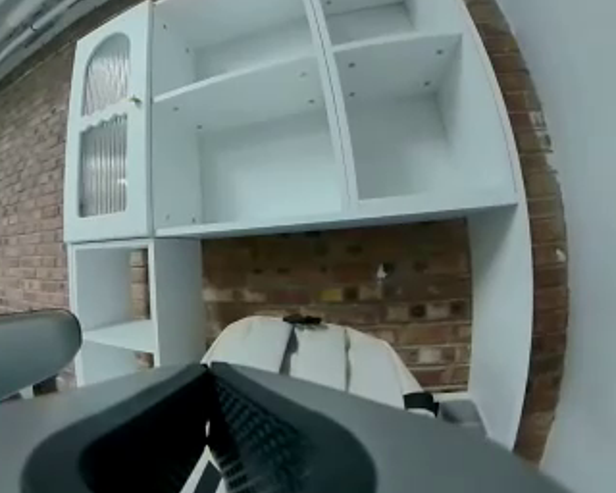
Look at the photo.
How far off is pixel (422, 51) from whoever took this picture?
Roughly 20.7 inches
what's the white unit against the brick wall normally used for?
It's normally used for storing and displaying things on its shelves.
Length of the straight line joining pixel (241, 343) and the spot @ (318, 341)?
Roughly 4.9 inches
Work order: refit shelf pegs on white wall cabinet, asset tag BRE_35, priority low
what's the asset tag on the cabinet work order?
The asset tag is BRE_35.
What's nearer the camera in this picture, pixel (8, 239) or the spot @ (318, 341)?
The spot @ (318, 341)
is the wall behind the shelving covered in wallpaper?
No, the wall behind it is bare brick.
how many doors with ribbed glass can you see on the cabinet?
Just one.
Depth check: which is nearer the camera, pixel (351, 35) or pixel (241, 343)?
Pixel (241, 343)
